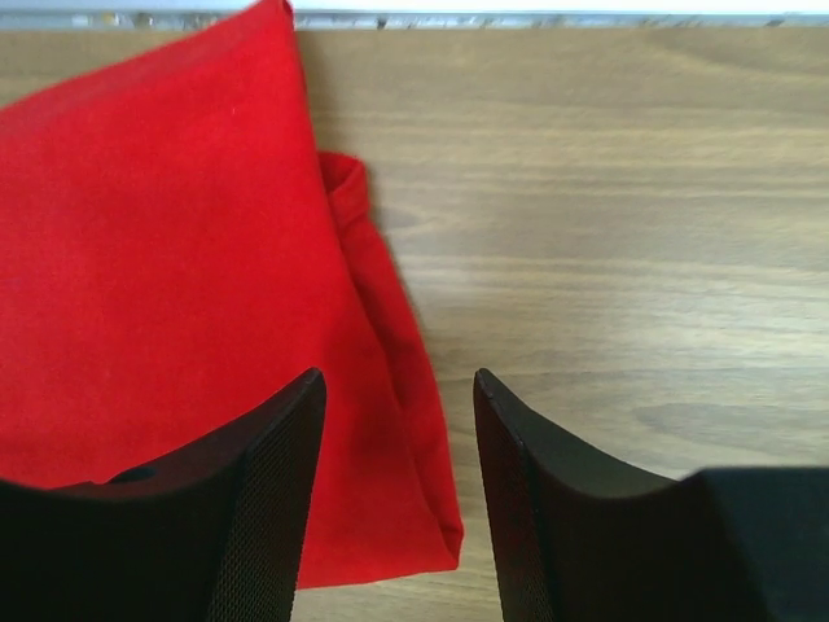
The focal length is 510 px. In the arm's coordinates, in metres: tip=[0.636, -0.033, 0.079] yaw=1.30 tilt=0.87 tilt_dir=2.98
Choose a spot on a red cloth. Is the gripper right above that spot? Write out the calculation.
Red cloth: at (194, 258)
Going straight down, the gripper lands at: (416, 365)
Gap right in the image ≈ -0.082 m
Gap up in the image ≈ 0.041 m
Image right, in the arm's axes = (cos(yaw), sin(yaw)) = (cos(1.30), sin(1.30)) = (0.267, 0.964)
Image up, in the arm's axes = (-sin(yaw), cos(yaw)) = (-0.964, 0.267)
Move = gap right · image right + gap up · image up = -0.082 · (0.267, 0.964) + 0.041 · (-0.964, 0.267) = (-0.061, -0.068) m
Target = tip + move = (0.636, -0.033) + (-0.061, -0.068) = (0.575, -0.101) m
Length of the move = √((-0.061)² + (-0.068)²) = 0.091 m
Lined up (within 0.02 m)? 0.091 ≥ 0.02, so no
